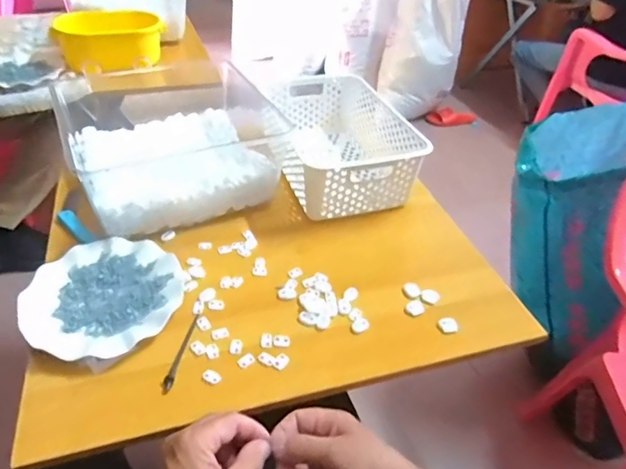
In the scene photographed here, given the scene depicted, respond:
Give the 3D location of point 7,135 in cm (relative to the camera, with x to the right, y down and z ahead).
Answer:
(-74.9, -24.5, 116.5)

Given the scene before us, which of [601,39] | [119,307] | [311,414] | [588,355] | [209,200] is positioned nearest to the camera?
[311,414]

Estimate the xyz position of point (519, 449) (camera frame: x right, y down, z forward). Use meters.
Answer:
(0.412, 0.426, 1.024)

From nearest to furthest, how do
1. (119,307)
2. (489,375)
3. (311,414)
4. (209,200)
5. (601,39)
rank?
(311,414) < (119,307) < (209,200) < (489,375) < (601,39)

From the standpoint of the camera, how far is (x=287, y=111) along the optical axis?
2.989ft

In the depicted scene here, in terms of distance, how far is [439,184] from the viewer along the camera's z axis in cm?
217.0

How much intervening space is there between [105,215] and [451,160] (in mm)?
1753

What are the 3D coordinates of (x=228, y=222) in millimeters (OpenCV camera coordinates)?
(-128, -20, 734)

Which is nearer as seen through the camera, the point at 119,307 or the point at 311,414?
the point at 311,414

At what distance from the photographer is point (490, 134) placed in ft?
6.635

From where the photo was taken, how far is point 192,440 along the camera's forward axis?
1.340 feet

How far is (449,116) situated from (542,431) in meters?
1.403

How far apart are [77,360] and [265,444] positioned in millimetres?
237

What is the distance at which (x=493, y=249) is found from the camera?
2080mm

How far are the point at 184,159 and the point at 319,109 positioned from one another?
27.7 centimetres

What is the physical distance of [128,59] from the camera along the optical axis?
1.081m

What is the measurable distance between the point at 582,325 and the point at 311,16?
1.799 m

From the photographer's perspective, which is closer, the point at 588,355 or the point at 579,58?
the point at 588,355

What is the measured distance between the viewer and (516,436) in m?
1.031

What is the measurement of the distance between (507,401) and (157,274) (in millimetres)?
788

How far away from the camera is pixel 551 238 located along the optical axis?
2.861 ft

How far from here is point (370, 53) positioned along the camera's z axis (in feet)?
6.770

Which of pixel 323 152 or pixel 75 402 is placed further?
pixel 323 152
